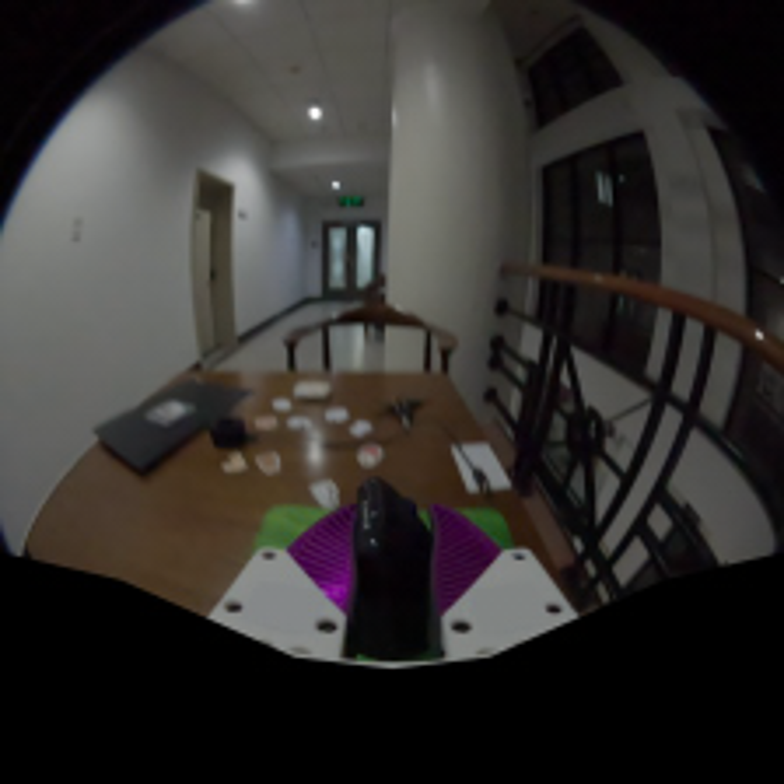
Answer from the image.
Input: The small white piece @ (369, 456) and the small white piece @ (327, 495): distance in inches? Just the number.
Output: 3.7
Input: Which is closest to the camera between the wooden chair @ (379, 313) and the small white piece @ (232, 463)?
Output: small white piece
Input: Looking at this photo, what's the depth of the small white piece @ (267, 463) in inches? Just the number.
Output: 15.0
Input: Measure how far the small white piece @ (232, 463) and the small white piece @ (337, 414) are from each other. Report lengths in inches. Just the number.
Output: 8.0
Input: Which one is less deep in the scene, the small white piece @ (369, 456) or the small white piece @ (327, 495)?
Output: small white piece @ (327, 495)
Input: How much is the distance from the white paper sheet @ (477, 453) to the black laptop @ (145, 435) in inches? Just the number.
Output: 21.2
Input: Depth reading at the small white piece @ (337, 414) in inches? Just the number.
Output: 20.5
